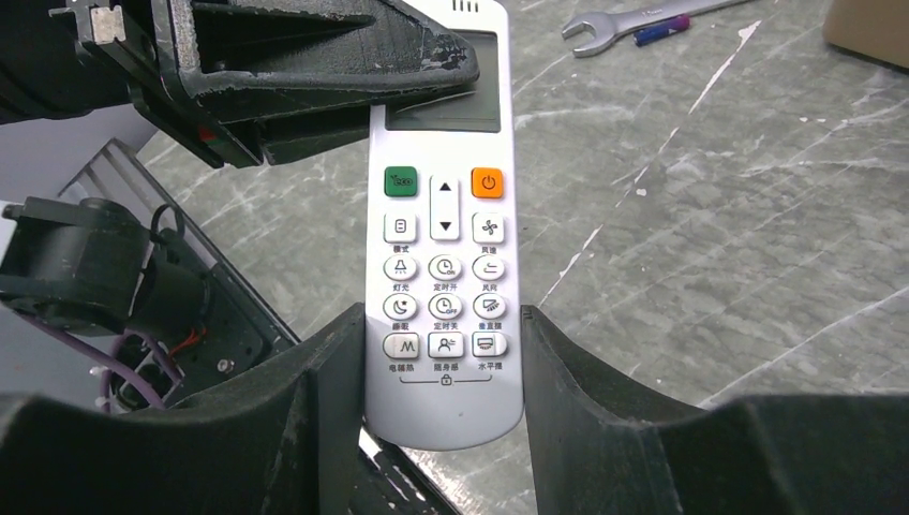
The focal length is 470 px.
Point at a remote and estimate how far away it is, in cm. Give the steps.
Position in the image: (443, 305)
Edge pixels: (368, 225), (516, 225)
Span in pixels = 516 - 368 = 148 px
Real span ≈ 4.5 cm
Depth = focal length × real span / span in pixels = 470 × 4.5 / 148 = 14.3 cm
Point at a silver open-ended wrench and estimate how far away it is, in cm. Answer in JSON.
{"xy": [607, 26], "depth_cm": 40.2}
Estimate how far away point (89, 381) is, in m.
0.434
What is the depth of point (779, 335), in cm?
28.4
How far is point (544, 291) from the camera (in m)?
0.340
